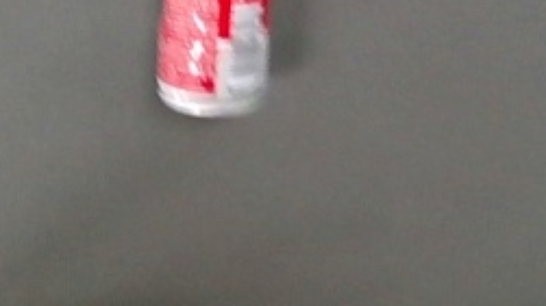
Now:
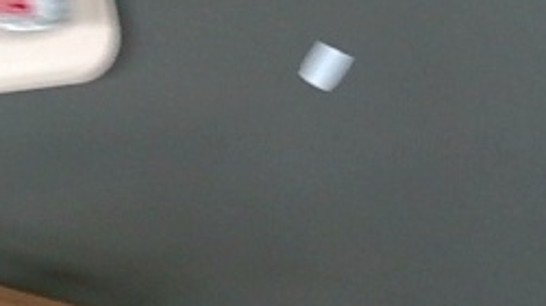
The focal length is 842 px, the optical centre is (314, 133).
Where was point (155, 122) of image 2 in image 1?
[64, 119]
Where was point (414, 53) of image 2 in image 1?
out of view
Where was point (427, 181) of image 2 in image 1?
[449, 47]
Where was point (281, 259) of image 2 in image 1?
[304, 219]
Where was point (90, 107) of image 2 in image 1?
out of view
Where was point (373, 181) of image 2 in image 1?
[378, 76]
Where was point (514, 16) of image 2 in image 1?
out of view
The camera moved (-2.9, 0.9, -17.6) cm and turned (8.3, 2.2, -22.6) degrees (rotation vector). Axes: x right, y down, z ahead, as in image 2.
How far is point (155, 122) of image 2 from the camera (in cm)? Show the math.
Same point in image 1: (64, 119)
Lens distortion: small
Without the rotation = (64, 119) rotated by (-8.3, -2.2, 22.6) degrees = (30, 136)
Shift in x = 30 - 155 = -125 px
Pixels from centre = 30 - 314 = -284 px
Depth = (focal length * move right - pixels from centre * move ahead) / shift = (842 * (-2.9) - (-284) * (-17.6)) / (-125) = (-2441.8 - 4998.4) / (-125) = -7440.2 / (-125) = 59.5 cm
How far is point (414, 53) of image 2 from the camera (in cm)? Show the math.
Same point in image 1: out of view, so can't triangulate
Estimated depth: about 58.6 cm
